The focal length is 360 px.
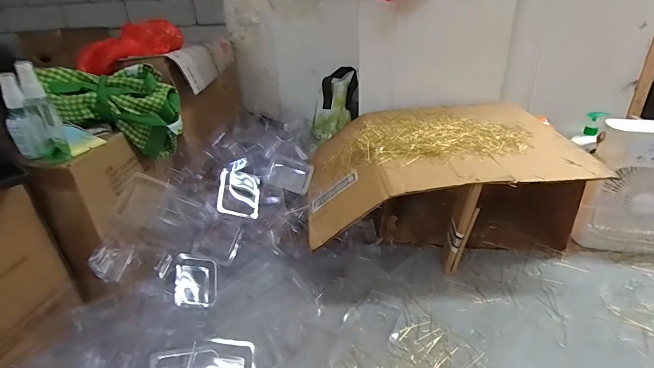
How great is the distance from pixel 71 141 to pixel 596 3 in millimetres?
1180

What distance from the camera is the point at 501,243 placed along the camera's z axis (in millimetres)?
754

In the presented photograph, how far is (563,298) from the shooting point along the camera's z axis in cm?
61.7

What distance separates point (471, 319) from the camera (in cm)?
58.9

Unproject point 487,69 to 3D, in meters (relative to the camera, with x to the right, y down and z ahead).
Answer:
(0.382, -0.273, 0.866)

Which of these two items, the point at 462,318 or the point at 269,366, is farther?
the point at 462,318

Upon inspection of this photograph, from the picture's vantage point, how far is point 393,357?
529 mm

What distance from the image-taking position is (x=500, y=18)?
0.818m

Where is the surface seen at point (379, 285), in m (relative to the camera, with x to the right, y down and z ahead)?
(0.097, 0.189, 0.677)

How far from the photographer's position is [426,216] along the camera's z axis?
880 mm

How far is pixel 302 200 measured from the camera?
2.547 feet

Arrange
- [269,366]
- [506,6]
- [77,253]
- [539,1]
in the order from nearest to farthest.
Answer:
[269,366] < [77,253] < [506,6] < [539,1]

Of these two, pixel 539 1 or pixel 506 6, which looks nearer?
pixel 506 6

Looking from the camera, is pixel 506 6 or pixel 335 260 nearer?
pixel 335 260

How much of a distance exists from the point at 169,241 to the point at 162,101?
257 millimetres

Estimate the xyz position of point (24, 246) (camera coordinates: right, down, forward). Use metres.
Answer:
(-0.437, 0.090, 0.524)

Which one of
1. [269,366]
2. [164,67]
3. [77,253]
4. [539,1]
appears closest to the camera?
[269,366]

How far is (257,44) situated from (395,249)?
2.302 ft

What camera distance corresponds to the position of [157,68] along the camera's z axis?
0.709m

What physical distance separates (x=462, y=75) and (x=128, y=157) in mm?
755

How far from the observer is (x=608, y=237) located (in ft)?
2.475

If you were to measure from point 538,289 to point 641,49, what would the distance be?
29.23 inches

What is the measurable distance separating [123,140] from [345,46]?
60.1cm
